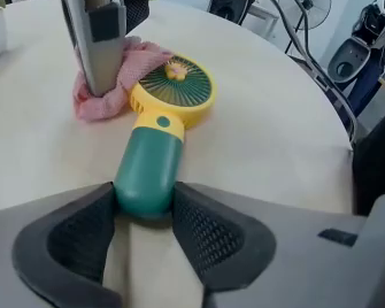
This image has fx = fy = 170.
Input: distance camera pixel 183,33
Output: 32.5 cm
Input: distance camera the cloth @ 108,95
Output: 12.8 cm
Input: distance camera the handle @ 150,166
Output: 10.5 cm
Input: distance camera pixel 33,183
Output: 9.5 cm
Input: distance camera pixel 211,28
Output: 40.3 cm
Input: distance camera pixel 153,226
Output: 11.5 cm
